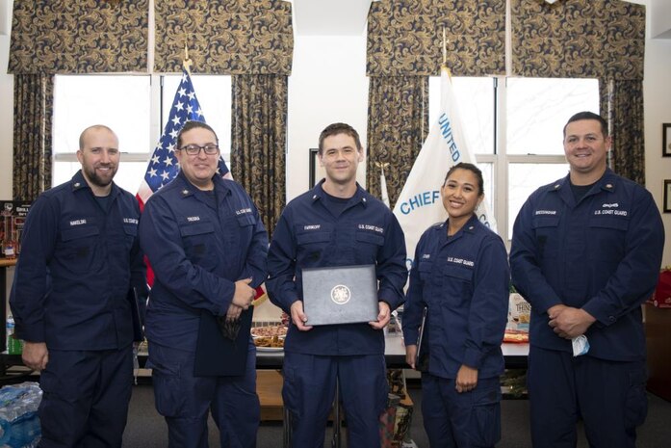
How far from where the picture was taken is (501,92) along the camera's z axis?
18.0 feet

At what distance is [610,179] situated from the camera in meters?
2.48

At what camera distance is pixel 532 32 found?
17.5 ft

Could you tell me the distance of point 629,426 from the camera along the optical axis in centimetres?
231

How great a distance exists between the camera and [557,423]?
7.90 feet

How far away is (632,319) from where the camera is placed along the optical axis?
2.40 metres

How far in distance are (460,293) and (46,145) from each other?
4.34 m

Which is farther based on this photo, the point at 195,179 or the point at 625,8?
the point at 625,8

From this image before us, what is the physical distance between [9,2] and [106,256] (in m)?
3.88

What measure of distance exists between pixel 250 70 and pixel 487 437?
3886mm

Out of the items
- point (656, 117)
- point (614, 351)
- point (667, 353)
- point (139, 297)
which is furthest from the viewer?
point (656, 117)

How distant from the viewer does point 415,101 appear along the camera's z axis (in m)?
5.29

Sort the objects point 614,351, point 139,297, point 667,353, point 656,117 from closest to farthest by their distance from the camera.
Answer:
point 614,351
point 139,297
point 667,353
point 656,117

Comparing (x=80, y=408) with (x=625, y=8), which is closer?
(x=80, y=408)

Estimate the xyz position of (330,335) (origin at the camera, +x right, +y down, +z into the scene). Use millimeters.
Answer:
(-19, 432, 2316)

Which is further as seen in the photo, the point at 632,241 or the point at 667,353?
the point at 667,353

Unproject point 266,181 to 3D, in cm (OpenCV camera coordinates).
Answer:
(-61, -37, 523)

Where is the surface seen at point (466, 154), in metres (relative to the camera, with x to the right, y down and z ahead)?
(0.93, -0.49, 4.23)

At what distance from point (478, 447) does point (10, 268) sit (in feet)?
15.3

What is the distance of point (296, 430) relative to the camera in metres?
2.31

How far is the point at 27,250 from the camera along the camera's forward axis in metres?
2.50

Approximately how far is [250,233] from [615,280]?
1489 mm

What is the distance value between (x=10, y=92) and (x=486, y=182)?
14.4 feet
